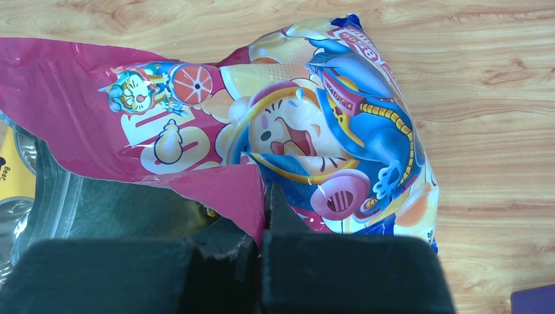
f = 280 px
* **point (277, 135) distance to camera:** 159 millimeters
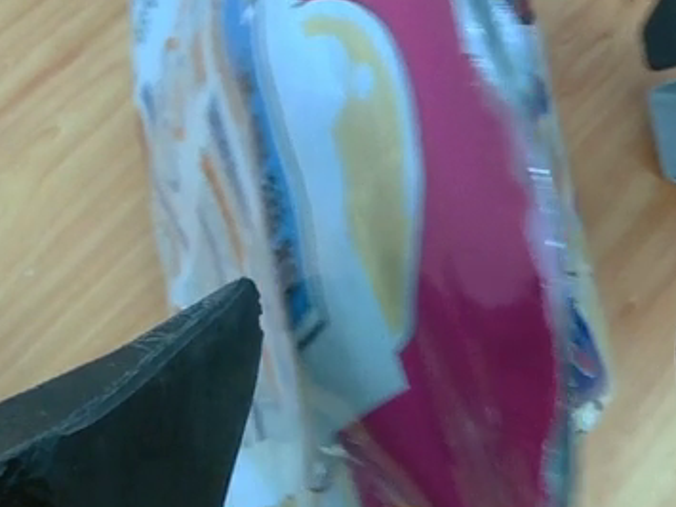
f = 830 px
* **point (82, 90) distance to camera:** 476 millimeters
